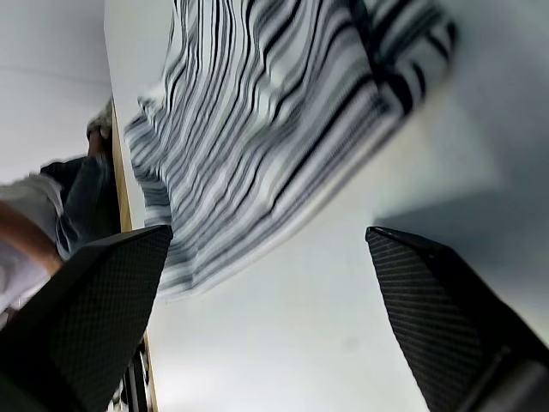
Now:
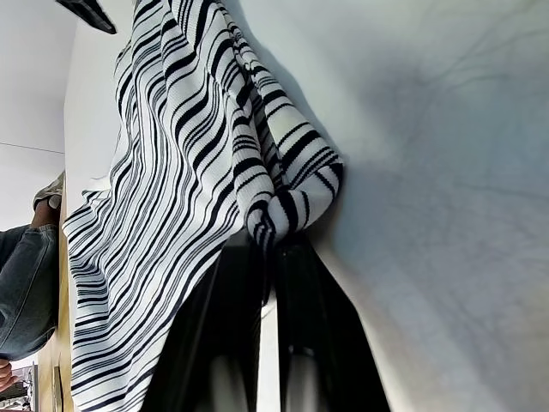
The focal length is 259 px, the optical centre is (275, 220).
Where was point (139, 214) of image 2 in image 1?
[197, 118]
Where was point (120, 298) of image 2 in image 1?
[182, 201]
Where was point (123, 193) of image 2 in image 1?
[179, 98]
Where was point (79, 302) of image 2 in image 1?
[146, 206]
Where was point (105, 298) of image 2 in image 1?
[168, 203]
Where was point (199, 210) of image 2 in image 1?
[263, 98]
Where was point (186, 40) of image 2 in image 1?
out of view
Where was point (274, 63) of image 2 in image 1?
out of view
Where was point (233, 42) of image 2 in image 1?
out of view
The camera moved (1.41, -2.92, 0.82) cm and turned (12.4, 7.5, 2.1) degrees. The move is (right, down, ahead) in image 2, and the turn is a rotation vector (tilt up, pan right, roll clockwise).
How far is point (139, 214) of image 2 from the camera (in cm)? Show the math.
Same point in image 1: (197, 118)
Lens distortion: small
Without the rotation = (197, 118) rotated by (-12.4, -7.5, -2.1) degrees = (161, 179)
Parallax in y = 179 - 214 = -35 px
Pixels from centre = 179 - 220 = -41 px
Depth = (focal length × move down - pixels from centre × move ahead) / parallax = (259 × (-2.92) - (-41) × 0.82) / (-35) = (-756.28 - (-33.62)) / (-35) = -722.66 / (-35) = 20.6 cm
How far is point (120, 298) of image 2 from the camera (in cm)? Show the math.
Same point in image 1: (182, 201)
Lens distortion: small
Without the rotation = (182, 201) rotated by (-12.4, -7.5, -2.1) degrees = (141, 262)
Parallax in y = 262 - 298 = -36 px
Pixels from centre = 262 - 220 = 42 px
Depth = (focal length × move down - pixels from centre × move ahead) / parallax = (259 × (-2.92) - 42 × 0.82) / (-36) = (-756.28 - 34.44) / (-36) = -790.72 / (-36) = 22.0 cm
